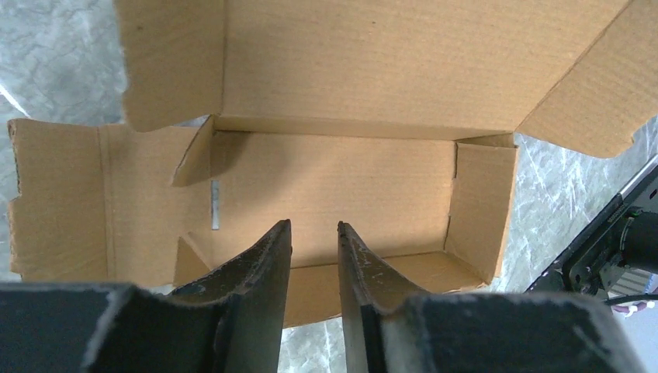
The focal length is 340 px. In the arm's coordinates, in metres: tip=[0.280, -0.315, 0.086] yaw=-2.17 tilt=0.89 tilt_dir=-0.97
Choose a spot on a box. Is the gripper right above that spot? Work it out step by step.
Box: at (368, 96)
Spot straight below the gripper: (272, 207)
Gap right in the image ≈ 0.028 m
Gap up in the image ≈ 0.060 m
Image right, in the arm's axes = (cos(yaw), sin(yaw)) = (cos(-2.17), sin(-2.17)) = (-0.564, -0.826)
Image up, in the arm's axes = (-sin(yaw), cos(yaw)) = (0.826, -0.564)
Move = gap right · image right + gap up · image up = 0.028 · (-0.564, -0.826) + 0.060 · (0.826, -0.564) = (0.034, -0.057) m
Goal = tip + move = (0.280, -0.315) + (0.034, -0.057) = (0.314, -0.372) m
Distance to move = √(0.034² + (-0.057)²) = 0.066 m
Lined up (within 0.02 m)? 0.066 ≥ 0.02, so no
